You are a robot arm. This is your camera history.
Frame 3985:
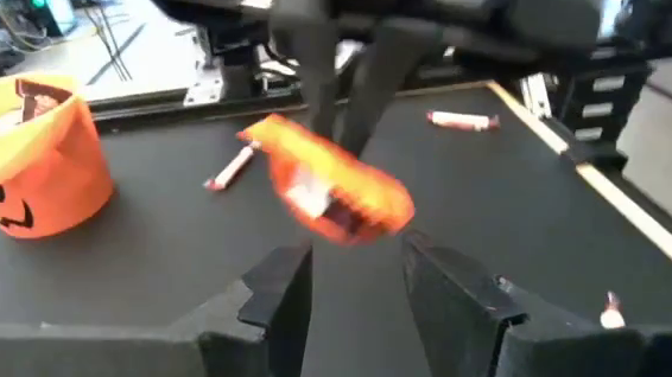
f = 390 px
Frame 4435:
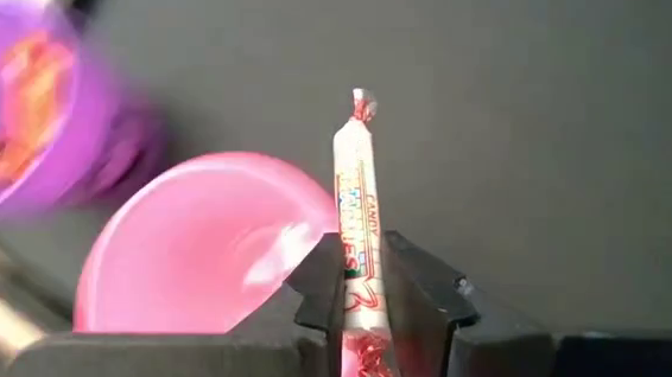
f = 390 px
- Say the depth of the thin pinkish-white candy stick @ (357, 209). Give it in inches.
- 4.4 inches
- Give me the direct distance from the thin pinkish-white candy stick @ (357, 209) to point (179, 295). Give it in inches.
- 6.9 inches
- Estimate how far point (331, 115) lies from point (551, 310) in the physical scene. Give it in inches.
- 8.4 inches
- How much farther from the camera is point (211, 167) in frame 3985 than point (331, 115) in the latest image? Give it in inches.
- 4.5 inches
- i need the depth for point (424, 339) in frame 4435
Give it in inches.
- 2.6 inches
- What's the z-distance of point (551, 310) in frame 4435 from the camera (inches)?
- 10.5 inches
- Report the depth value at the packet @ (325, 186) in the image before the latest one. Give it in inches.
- 4.7 inches
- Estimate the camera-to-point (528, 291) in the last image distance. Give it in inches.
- 10.7 inches
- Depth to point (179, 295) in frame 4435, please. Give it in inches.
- 9.4 inches
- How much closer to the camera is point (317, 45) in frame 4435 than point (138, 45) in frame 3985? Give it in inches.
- 125.8 inches
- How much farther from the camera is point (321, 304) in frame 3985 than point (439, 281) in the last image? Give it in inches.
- 8.3 inches
